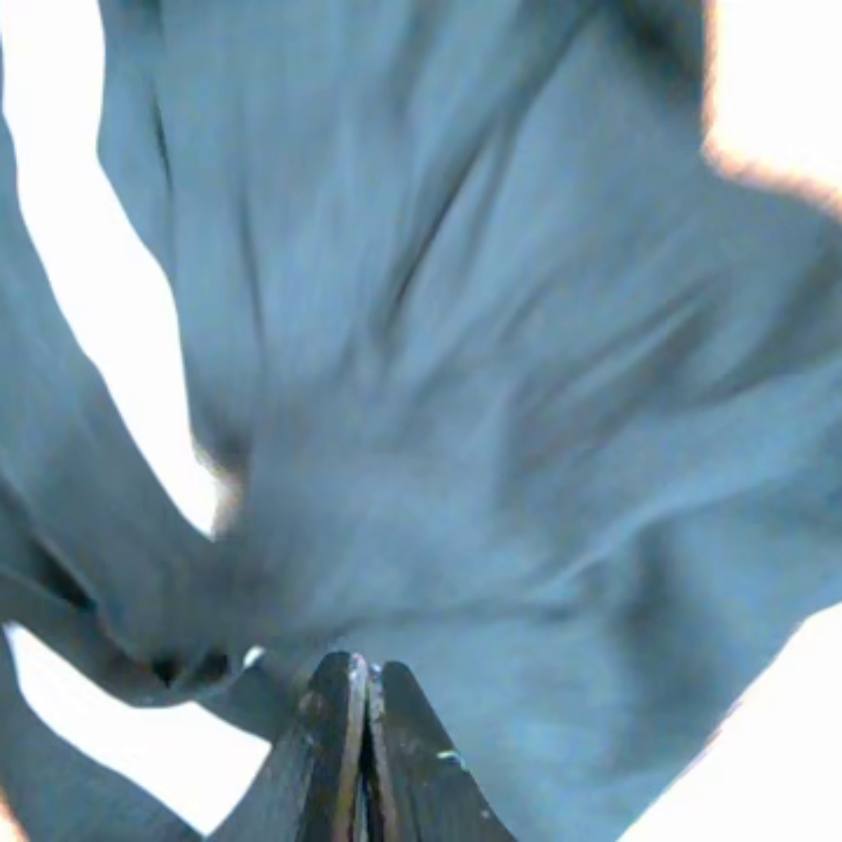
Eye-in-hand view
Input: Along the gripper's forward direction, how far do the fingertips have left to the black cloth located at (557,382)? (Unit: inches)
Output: ~4.2 inches
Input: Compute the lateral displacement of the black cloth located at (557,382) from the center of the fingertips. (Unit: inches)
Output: Right 1.9 inches
